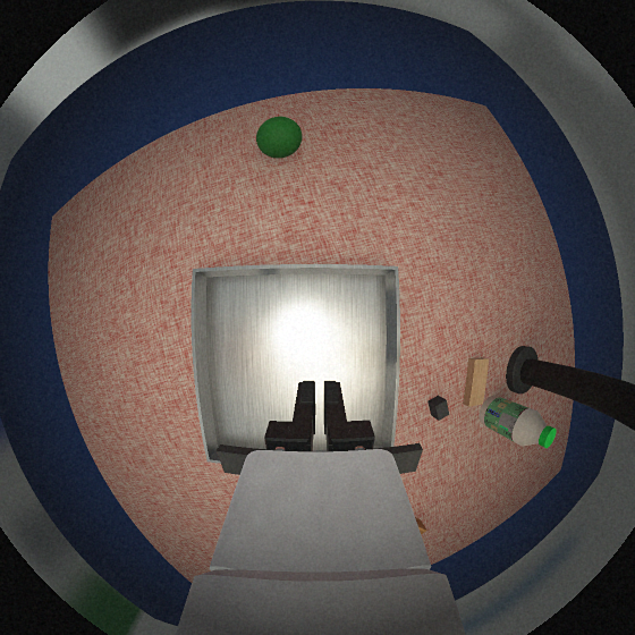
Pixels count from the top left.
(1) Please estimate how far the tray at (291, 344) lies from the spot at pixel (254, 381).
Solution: 7.1cm.
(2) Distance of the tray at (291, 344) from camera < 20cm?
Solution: No.
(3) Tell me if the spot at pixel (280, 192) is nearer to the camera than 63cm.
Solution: Yes.
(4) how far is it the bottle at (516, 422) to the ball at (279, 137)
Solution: 51.5cm.
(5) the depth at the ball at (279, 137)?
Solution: 24.6cm.
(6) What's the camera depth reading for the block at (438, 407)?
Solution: 28.7cm.
